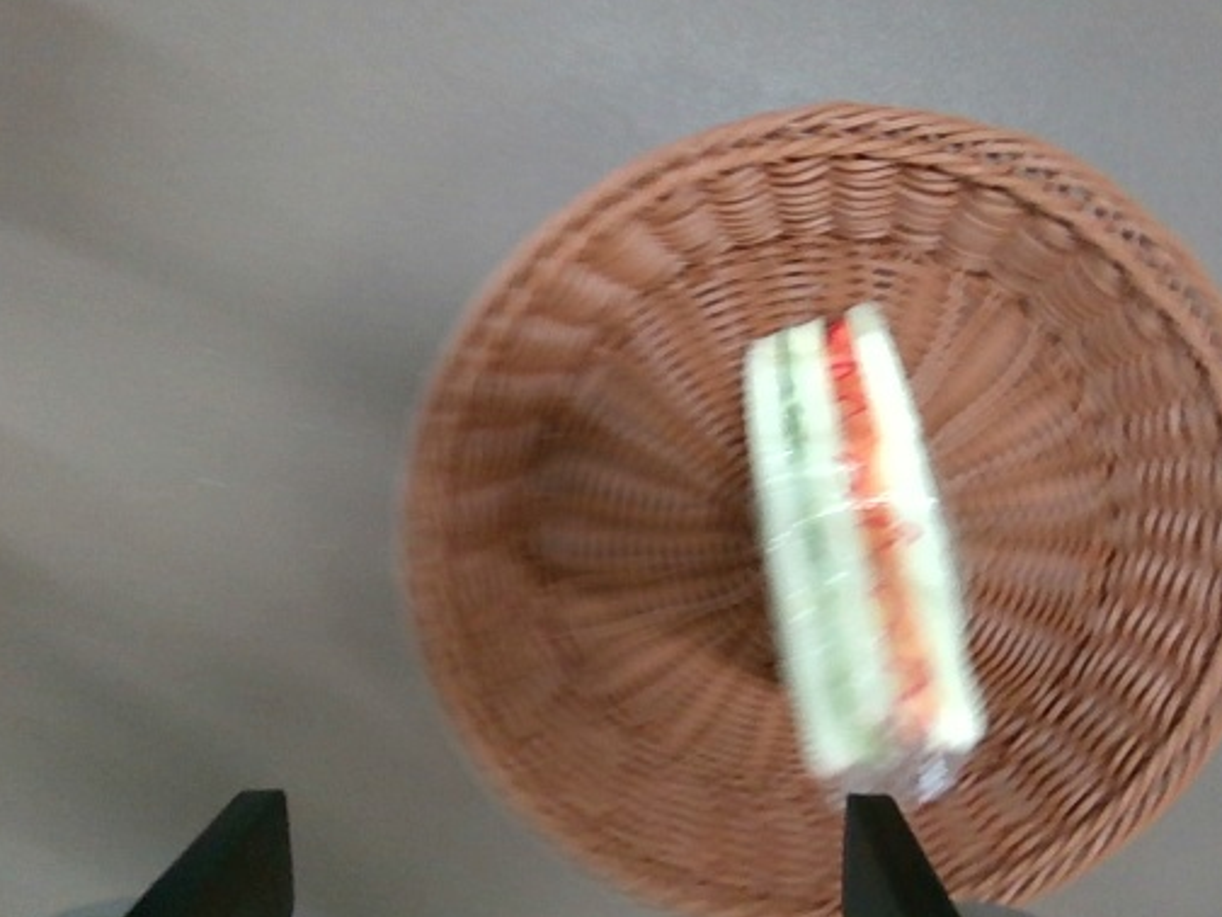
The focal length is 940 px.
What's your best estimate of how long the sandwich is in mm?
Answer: 152 mm.
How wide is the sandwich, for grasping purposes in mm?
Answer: roughly 54 mm
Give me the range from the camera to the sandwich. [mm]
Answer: Approximately 267 mm.
